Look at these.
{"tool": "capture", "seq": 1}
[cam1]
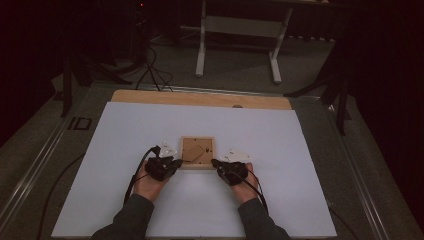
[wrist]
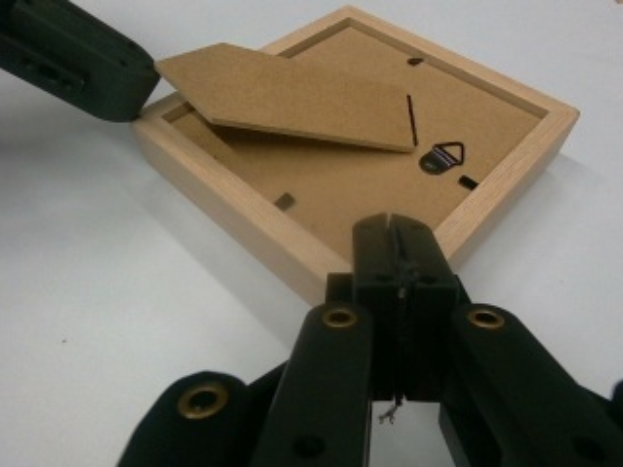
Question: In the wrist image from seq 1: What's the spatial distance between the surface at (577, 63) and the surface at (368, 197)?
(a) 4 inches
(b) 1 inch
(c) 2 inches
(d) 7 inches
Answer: d

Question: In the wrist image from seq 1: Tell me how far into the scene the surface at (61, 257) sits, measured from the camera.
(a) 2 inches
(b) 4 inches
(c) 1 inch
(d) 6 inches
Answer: d

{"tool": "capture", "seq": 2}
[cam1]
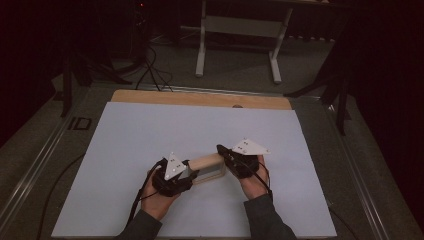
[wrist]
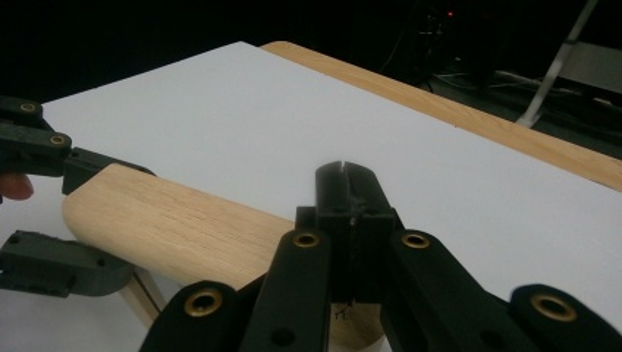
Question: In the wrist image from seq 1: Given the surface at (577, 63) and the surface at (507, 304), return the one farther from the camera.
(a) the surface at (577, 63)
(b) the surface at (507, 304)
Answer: a

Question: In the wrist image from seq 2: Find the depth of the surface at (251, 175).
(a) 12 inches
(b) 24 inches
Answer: a

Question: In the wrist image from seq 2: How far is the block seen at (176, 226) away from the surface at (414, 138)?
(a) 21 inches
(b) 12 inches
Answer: b

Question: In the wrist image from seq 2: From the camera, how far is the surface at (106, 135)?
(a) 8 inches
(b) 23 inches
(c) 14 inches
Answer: c

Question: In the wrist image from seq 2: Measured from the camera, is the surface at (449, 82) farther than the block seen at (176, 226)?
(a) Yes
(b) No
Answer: a

